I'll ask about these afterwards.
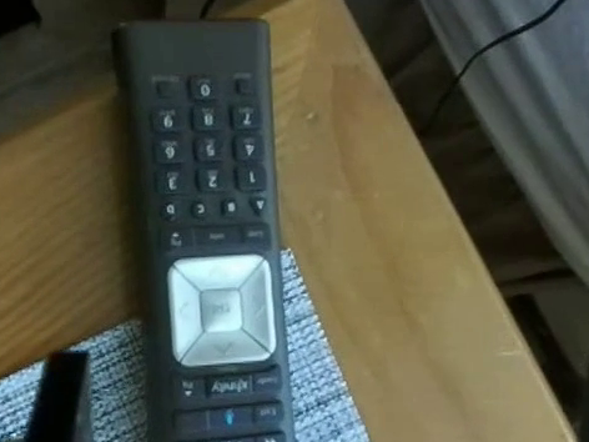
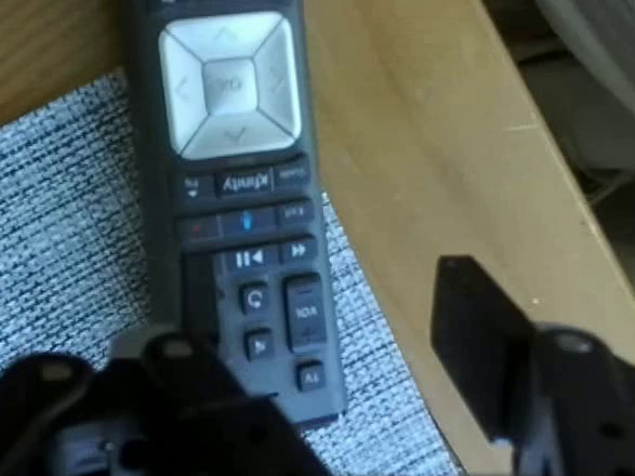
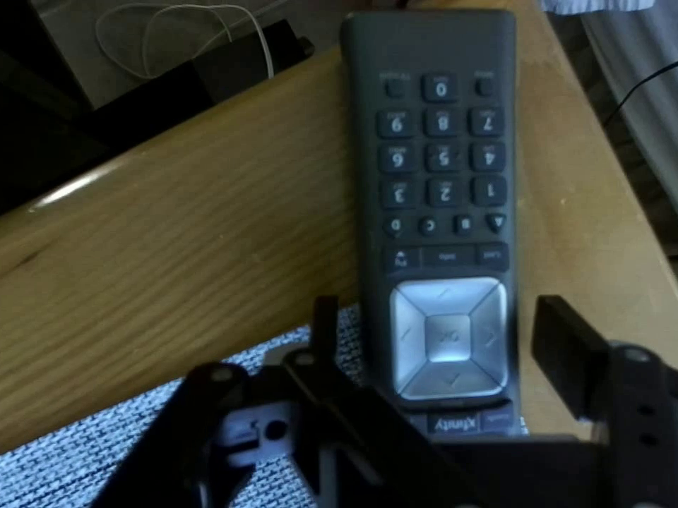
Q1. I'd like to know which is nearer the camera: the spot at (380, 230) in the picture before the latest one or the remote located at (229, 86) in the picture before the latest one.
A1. The remote located at (229, 86) in the picture before the latest one.

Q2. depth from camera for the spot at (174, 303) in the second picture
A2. ~198 millimetres.

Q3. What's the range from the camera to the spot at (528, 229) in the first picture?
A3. ~802 millimetres.

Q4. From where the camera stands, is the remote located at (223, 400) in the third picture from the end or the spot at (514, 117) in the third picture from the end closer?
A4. The remote located at (223, 400) in the third picture from the end.

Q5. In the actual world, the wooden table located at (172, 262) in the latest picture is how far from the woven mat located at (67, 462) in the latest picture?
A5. ~70 millimetres.

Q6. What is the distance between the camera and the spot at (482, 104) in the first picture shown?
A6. ~710 millimetres.

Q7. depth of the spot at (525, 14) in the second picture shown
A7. ~680 millimetres.

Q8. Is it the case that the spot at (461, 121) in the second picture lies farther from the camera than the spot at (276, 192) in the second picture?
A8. Yep.

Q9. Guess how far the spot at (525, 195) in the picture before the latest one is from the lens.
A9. ~263 millimetres.

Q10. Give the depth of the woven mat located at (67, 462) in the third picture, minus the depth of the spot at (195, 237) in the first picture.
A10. -127 millimetres.

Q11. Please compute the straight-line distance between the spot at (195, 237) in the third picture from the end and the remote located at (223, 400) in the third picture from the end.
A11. ~53 millimetres.

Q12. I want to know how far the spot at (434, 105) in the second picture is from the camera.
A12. ~246 millimetres.

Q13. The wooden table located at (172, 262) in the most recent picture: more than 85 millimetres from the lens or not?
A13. Yep.

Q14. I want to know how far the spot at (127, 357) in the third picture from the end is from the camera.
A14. ~304 millimetres.

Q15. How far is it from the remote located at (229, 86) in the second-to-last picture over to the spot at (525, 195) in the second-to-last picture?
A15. ~113 millimetres.

